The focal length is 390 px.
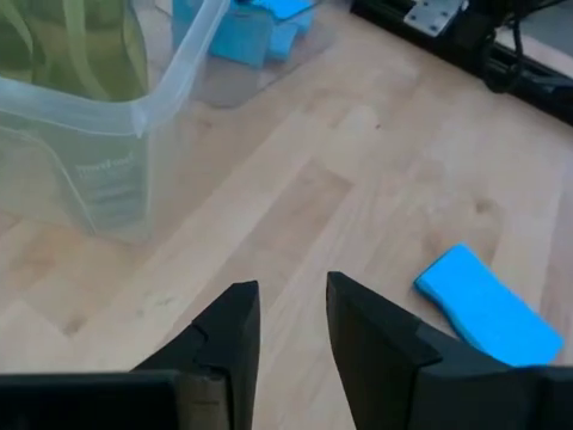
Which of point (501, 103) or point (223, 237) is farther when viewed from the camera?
point (501, 103)

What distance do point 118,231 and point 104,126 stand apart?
135 mm

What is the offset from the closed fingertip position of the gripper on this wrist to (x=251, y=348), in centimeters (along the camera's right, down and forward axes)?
(-0.8, 0.9, -2.6)

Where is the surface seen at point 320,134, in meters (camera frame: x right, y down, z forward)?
(0.034, -0.083, 0.403)

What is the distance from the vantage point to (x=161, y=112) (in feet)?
0.540

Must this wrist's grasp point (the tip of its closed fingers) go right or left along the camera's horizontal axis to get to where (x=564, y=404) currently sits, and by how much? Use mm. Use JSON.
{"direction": "right", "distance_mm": 25}

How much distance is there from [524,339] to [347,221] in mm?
159

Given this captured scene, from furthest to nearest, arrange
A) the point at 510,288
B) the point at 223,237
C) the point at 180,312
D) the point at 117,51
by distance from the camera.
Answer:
the point at 510,288 > the point at 223,237 > the point at 180,312 > the point at 117,51

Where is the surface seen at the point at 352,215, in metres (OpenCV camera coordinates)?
(0.058, 0.001, 0.354)

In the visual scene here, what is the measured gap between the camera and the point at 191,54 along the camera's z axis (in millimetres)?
189

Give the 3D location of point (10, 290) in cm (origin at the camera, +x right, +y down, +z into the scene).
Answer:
(-18.6, 5.1, 24.2)

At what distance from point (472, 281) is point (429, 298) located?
3.6 centimetres

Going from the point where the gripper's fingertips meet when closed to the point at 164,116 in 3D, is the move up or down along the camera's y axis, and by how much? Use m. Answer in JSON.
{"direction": "up", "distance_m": 0.064}

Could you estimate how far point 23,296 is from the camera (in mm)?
243

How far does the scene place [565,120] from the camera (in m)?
0.523

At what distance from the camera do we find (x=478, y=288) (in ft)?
1.050

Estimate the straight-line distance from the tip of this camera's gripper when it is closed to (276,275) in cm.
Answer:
19.3

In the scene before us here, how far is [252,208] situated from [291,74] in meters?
0.199

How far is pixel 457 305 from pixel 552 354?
0.074 m

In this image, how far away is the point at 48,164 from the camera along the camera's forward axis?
20.8 centimetres

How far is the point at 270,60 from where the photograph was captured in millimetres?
453

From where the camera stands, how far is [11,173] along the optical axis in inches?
8.83

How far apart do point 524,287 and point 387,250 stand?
12.8cm

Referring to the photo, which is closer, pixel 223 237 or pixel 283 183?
pixel 223 237

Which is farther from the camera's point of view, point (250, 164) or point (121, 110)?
point (250, 164)

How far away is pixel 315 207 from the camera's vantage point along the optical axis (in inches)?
13.73

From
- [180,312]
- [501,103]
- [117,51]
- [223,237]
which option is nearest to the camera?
[117,51]
